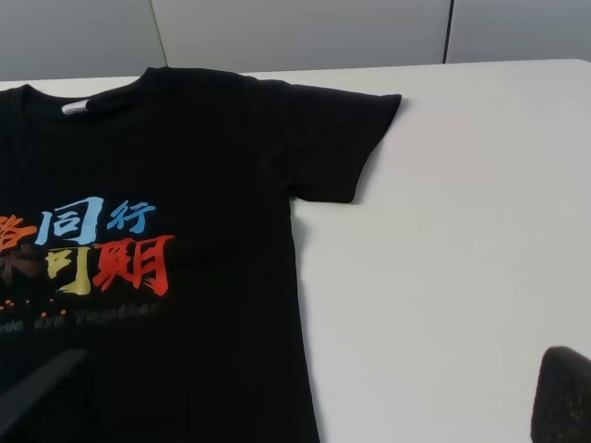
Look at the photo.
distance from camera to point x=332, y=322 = 0.424 m
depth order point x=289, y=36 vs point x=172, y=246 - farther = Point x=289, y=36
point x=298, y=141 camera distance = 0.575 m
